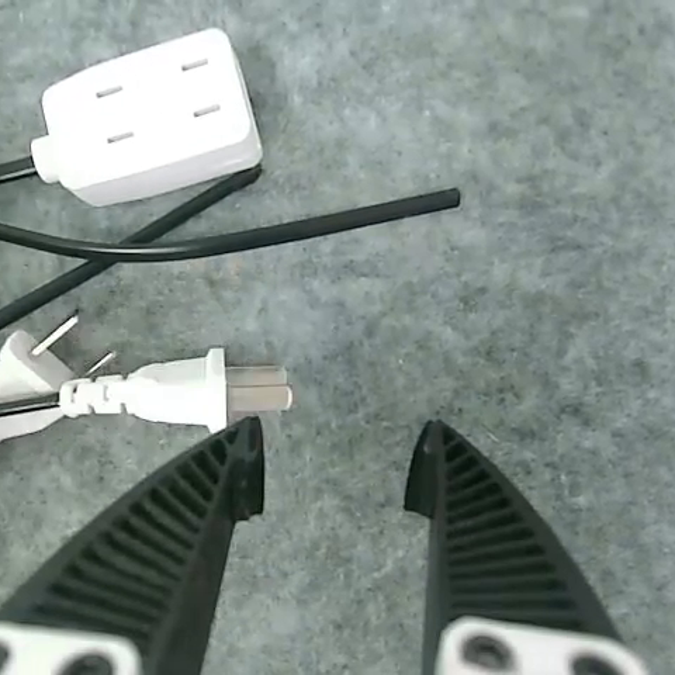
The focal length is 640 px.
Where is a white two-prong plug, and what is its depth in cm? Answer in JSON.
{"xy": [179, 391], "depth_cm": 14.9}
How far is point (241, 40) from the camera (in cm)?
17.3
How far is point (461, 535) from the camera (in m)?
0.096
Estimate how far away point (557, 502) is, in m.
0.158
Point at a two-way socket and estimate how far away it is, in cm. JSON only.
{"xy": [152, 120], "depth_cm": 15.3}
